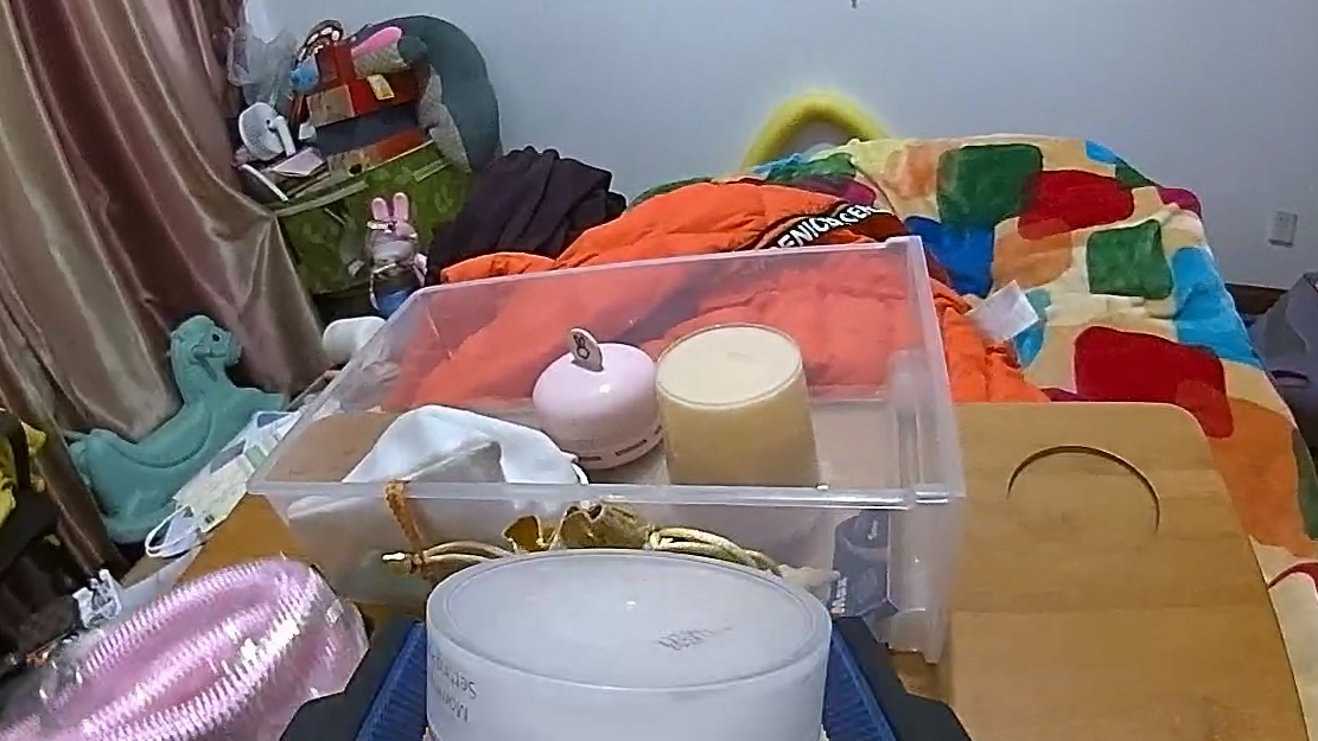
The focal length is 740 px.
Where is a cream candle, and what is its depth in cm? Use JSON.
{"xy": [733, 404], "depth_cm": 23.8}
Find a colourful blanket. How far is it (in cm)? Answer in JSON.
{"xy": [1107, 280], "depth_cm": 61.2}
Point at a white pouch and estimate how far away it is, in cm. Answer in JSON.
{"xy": [454, 452], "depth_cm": 23.9}
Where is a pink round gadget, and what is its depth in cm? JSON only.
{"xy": [597, 404], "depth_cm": 31.6}
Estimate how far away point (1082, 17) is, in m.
1.224
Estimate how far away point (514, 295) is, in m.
0.360
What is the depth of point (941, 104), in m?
1.510
